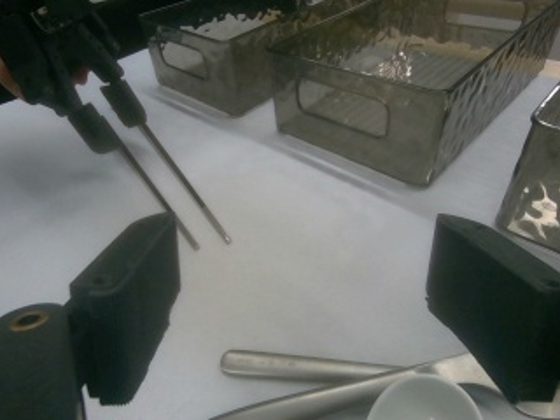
Report the point-to-point distance between the point at (384, 200) and the point at (357, 23). I need it in inches.
Answer: I get 8.4 inches.
Report the point-to-point distance between the point at (139, 209) and the point at (336, 107). I need it in inches.
Answer: I get 6.7 inches.
Report the point-to-point distance between the point at (440, 53) and the point at (503, 146). I need it in inches.
Answer: I get 7.6 inches.
If I'm looking through this camera, how far away is the point at (357, 23) (inches)?
Answer: Roughly 15.2 inches from the viewpoint.
From where the camera sits, does the point at (522, 359) lie nearer than the point at (440, 53)? True or false?
Answer: True
